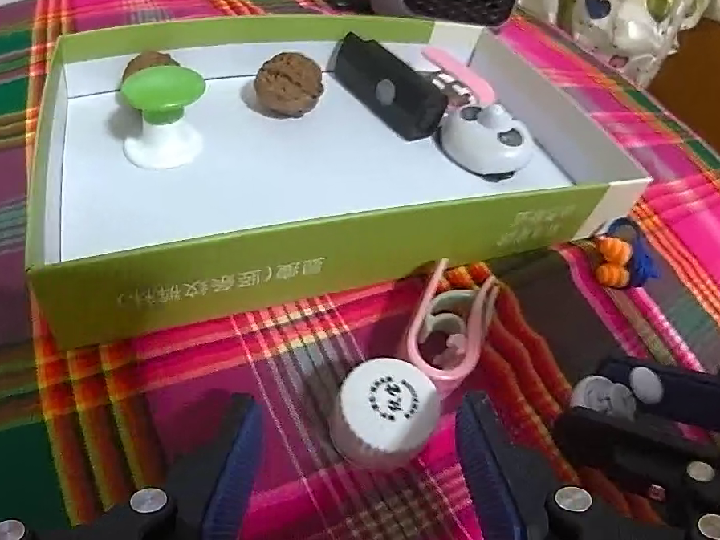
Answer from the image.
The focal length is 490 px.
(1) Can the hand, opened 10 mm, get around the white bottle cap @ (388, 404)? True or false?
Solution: false
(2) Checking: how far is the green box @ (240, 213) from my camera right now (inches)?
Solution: 6.8 in
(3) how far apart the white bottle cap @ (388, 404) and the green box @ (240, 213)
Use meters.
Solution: 0.092 m
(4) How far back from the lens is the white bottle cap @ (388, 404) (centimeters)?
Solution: 12.0 cm
